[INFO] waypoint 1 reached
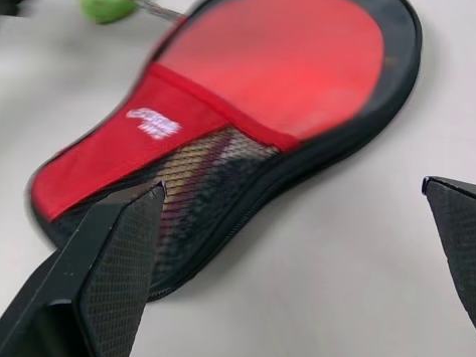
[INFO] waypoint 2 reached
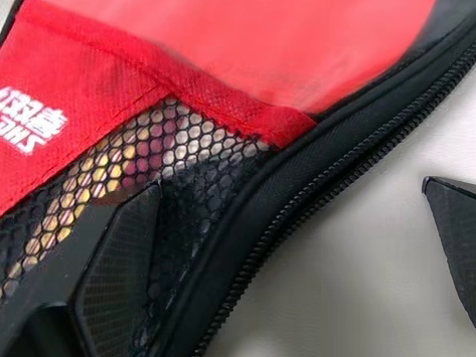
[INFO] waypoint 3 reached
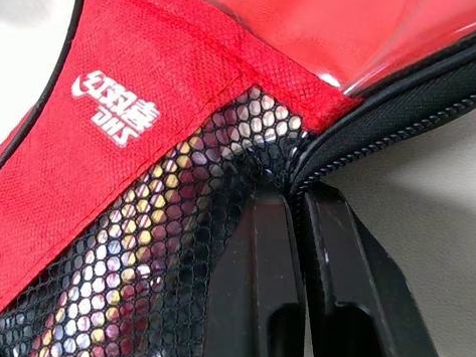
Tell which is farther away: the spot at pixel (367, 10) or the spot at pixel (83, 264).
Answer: the spot at pixel (83, 264)
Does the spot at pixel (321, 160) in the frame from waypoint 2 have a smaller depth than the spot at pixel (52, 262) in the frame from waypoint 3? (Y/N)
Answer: Y
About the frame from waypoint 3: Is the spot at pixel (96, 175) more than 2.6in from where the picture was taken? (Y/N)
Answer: Y
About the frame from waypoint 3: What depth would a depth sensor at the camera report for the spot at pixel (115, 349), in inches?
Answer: approximately 4.0in
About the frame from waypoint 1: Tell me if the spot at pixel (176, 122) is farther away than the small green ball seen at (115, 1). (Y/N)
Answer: N
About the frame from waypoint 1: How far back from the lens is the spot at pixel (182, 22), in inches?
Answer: approximately 11.4in
